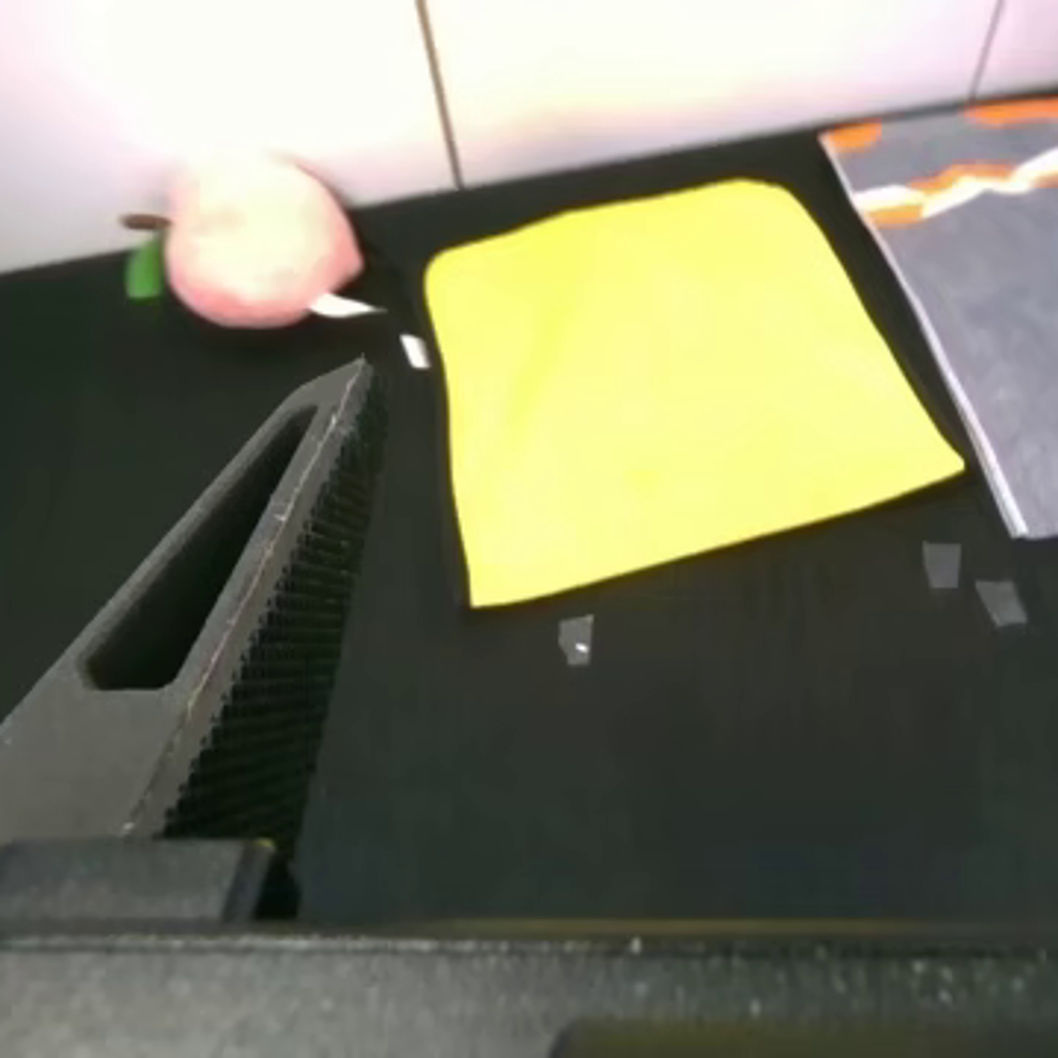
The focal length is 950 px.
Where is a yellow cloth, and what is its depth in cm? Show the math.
Position in the image: (686, 412)
Edges: (451, 432), (868, 318)
Size in the image = sqrt((868 - 451)**2 + (432 - 318)**2) = 432 px
True size ~ 28.1 cm
Depth = focal length * true size / size in the image = 950 * 28.1 / 432 = 61.8 cm
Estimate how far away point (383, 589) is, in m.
0.53
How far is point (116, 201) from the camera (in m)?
0.61
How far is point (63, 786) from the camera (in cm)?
6.9
